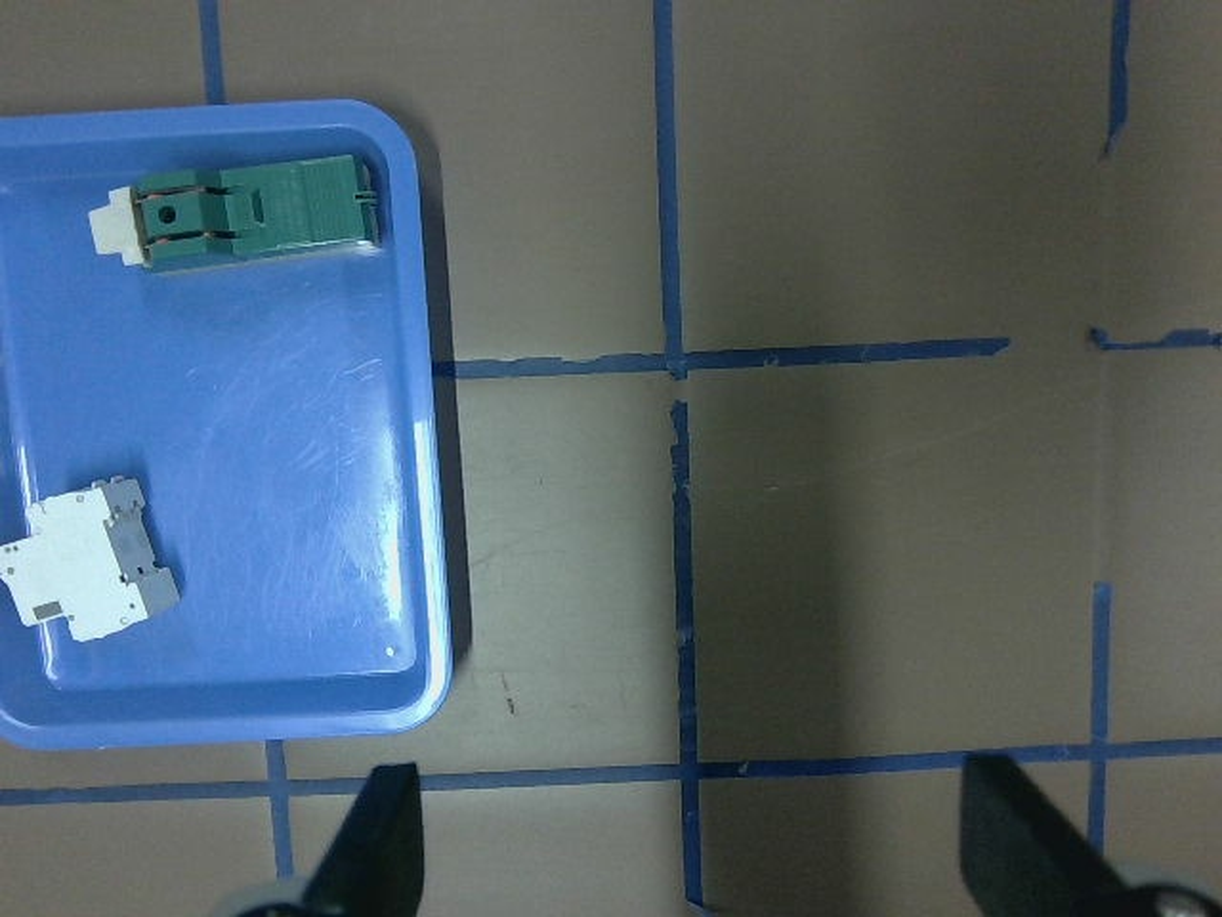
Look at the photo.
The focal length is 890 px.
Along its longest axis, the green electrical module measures 14 cm.
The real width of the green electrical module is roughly 4 cm.
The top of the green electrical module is 5 cm above the table.
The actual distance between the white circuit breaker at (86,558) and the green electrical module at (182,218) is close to 18 cm.
